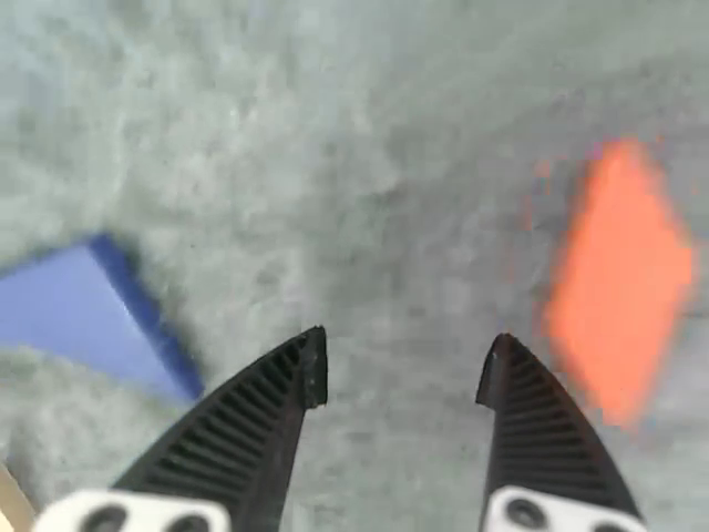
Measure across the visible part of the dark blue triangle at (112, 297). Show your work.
True size ≈ 2.9 cm
Endpoints: (90, 366), (126, 256)
Apparent size = √((126 − 90)² + (366 − 256)²) = 116 px
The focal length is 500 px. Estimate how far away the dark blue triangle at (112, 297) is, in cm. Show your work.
Distance from the camera = focal length × true size / apparent size = 500 × 2.9 / 116 = 12.5 cm
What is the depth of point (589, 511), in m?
0.074
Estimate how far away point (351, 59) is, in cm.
11.0
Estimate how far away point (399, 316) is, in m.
0.131
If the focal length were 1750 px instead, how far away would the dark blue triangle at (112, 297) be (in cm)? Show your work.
Distance from the camera = focal length × true size / apparent size = 1750 × 2.9 / 116 = 43.8 cm
